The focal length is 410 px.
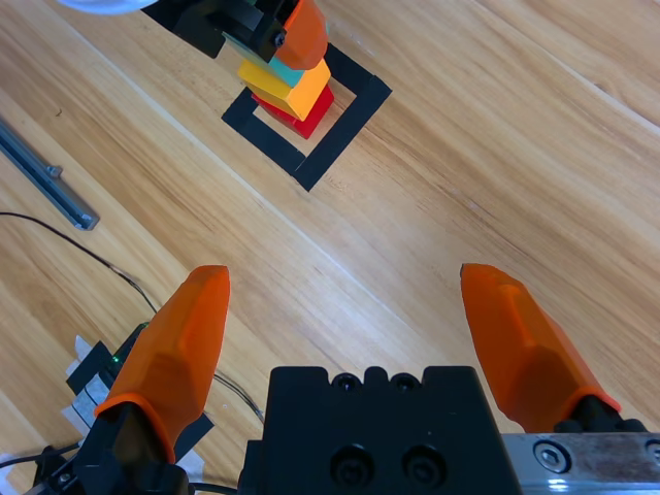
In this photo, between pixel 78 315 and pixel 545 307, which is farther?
pixel 78 315

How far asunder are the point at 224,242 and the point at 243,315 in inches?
2.49

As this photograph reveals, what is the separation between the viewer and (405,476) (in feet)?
0.21

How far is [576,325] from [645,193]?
0.10 metres

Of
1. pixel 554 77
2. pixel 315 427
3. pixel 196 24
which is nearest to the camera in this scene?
pixel 315 427

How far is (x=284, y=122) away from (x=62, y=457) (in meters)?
0.37

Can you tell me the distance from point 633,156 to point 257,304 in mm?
300

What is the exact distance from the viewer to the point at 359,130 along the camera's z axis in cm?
32.0

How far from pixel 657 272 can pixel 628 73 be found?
0.460 feet

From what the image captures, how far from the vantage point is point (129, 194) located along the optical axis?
36.3 centimetres

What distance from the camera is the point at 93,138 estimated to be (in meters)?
0.37

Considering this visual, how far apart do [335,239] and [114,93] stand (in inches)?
9.71

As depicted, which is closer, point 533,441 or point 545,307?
point 533,441

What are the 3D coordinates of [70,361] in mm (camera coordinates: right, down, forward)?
(-244, 99, 377)

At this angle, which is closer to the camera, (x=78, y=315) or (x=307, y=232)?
(x=307, y=232)

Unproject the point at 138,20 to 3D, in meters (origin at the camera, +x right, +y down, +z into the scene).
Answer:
(-0.173, -0.213, 0.361)

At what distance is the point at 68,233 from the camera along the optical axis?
0.38 m

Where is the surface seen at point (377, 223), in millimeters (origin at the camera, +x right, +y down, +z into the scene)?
(38, -26, 317)

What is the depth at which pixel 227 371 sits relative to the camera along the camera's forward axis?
13.52 inches

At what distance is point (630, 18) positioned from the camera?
27.9 centimetres

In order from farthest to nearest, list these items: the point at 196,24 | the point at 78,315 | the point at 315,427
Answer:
the point at 78,315
the point at 196,24
the point at 315,427

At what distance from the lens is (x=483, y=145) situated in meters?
0.30

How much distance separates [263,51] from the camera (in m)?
0.16
